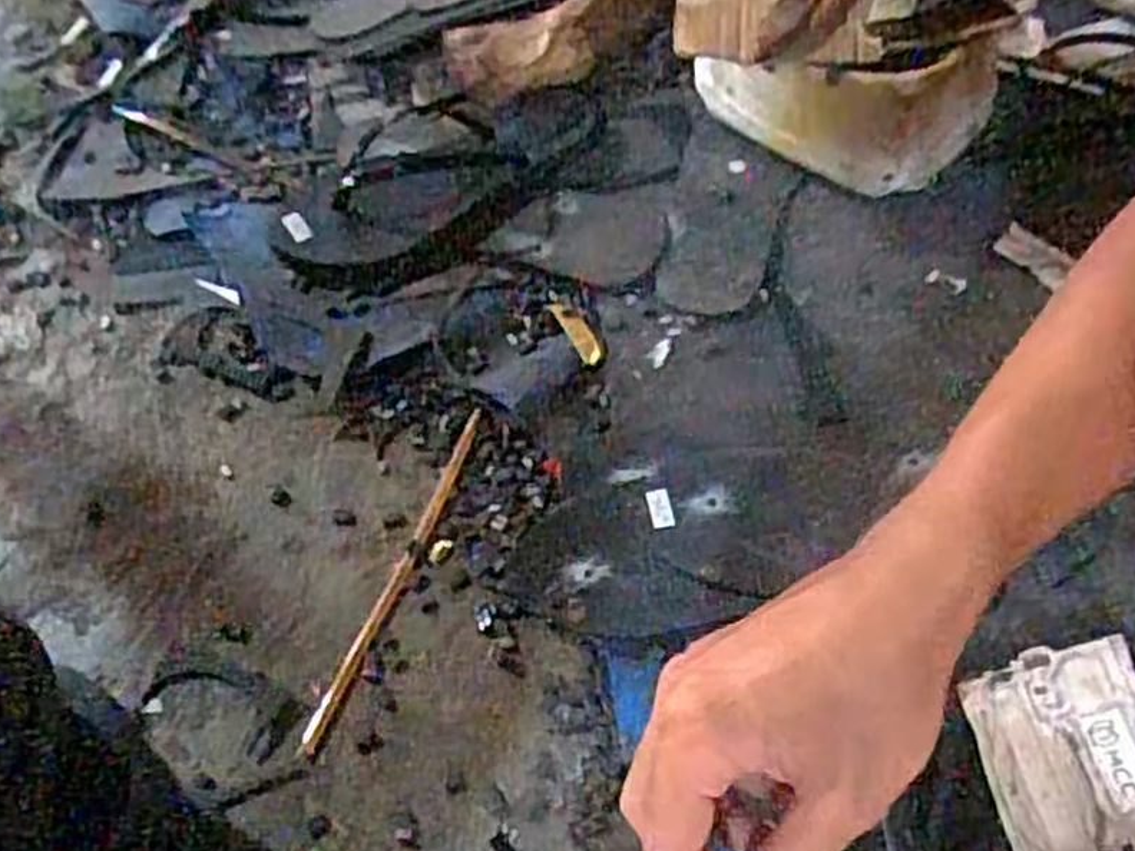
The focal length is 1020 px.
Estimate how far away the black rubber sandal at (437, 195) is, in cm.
69.0
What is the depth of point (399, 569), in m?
0.582
